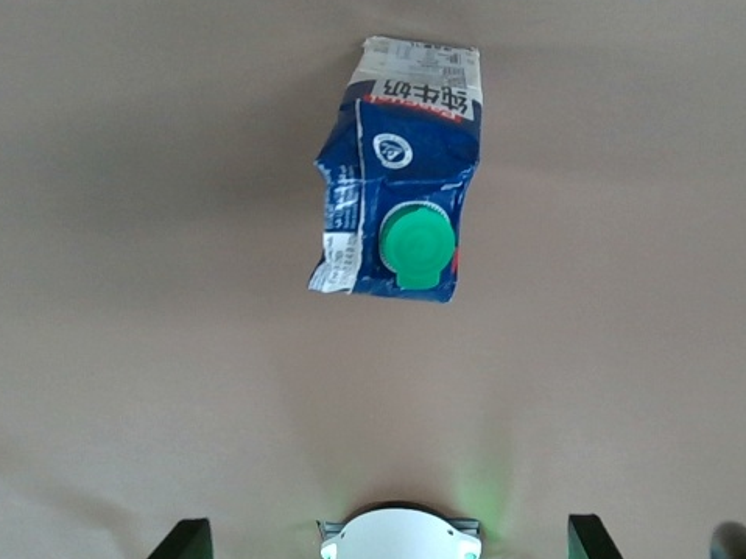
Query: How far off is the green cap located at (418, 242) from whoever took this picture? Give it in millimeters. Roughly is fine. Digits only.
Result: 256
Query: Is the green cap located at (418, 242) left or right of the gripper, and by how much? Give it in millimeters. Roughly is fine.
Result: 7 right
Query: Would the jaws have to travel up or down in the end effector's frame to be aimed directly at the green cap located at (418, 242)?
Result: up
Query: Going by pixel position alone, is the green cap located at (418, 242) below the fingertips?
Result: no
